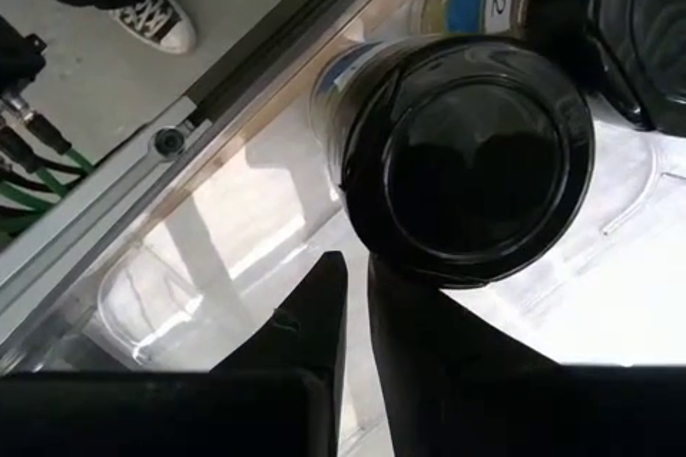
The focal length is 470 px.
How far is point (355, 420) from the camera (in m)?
0.231
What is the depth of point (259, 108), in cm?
18.0
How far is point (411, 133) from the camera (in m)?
0.078
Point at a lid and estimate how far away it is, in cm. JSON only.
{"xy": [469, 194], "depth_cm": 8.1}
